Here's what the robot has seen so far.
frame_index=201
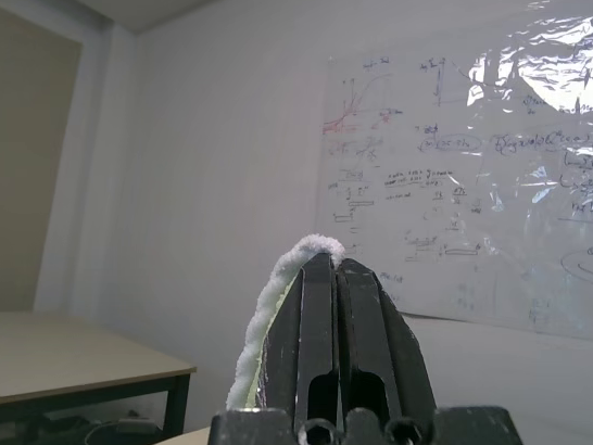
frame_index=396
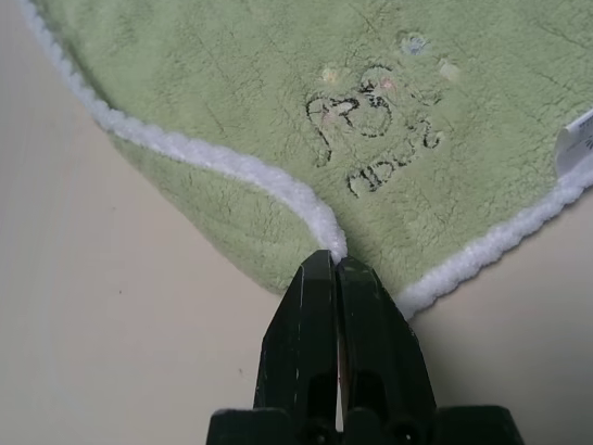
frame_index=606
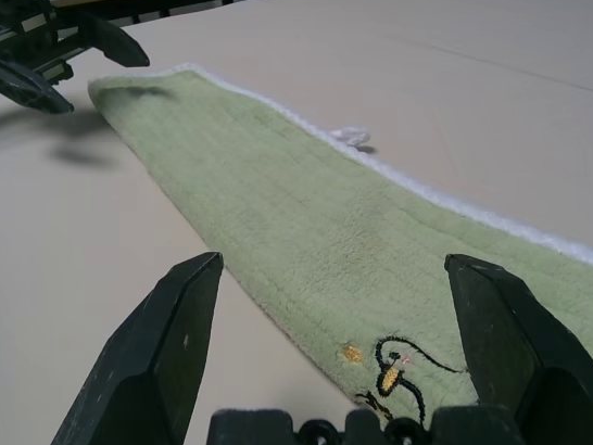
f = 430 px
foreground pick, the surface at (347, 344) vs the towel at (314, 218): the surface at (347, 344)
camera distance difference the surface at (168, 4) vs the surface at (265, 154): 2.4 ft
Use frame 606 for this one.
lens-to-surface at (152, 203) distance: 0.9 ft
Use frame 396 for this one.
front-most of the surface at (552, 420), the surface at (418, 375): the surface at (418, 375)
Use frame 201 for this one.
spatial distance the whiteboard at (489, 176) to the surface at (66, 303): 6.5 ft
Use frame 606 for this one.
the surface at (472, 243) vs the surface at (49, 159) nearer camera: the surface at (472, 243)
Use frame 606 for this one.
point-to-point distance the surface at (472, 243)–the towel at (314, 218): 0.3 ft
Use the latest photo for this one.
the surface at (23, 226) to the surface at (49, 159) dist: 0.3 ft
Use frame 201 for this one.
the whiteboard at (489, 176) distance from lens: 3.4 ft
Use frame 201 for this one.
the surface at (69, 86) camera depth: 6.8 ft
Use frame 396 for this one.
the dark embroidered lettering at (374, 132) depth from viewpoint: 0.5 ft
